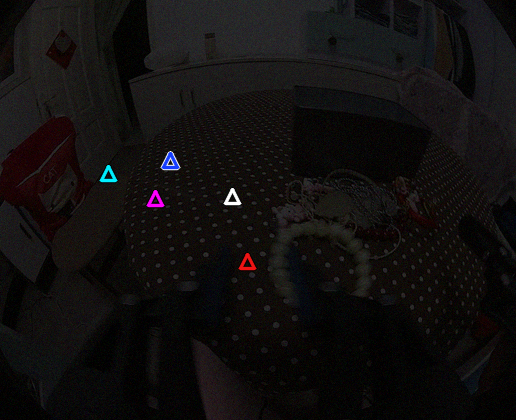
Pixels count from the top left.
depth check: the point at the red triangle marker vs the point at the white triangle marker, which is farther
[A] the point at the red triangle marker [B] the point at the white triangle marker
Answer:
B
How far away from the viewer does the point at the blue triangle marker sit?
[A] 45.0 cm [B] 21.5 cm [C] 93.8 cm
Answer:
B
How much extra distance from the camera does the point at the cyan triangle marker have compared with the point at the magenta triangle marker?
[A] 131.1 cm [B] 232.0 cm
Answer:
A
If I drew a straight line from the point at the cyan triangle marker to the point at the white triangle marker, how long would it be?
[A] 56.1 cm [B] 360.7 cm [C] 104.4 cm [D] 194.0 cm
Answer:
D
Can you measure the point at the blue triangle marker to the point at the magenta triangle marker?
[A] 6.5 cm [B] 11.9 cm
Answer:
A
